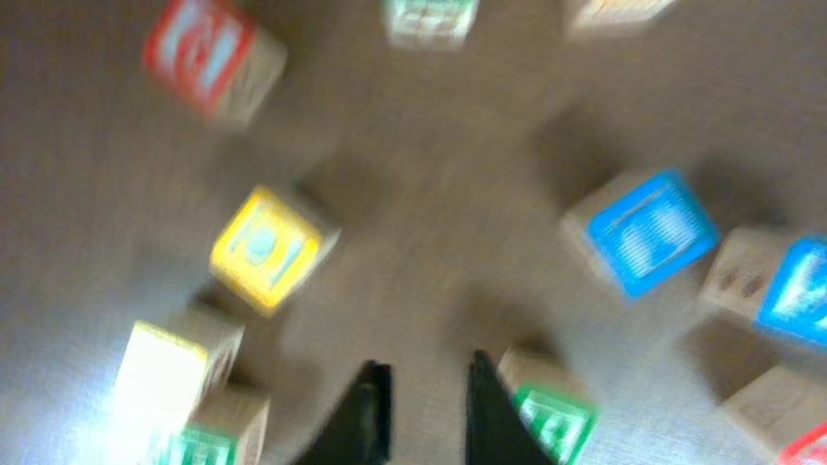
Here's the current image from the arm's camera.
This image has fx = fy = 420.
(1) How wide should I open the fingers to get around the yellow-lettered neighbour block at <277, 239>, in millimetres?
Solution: Approx. 32 millimetres
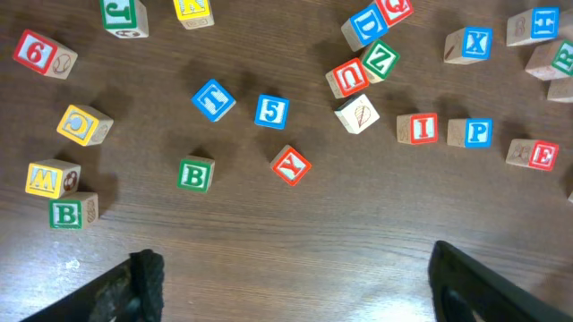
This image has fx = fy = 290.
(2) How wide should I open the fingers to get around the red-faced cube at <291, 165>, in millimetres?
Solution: Approx. 33 millimetres
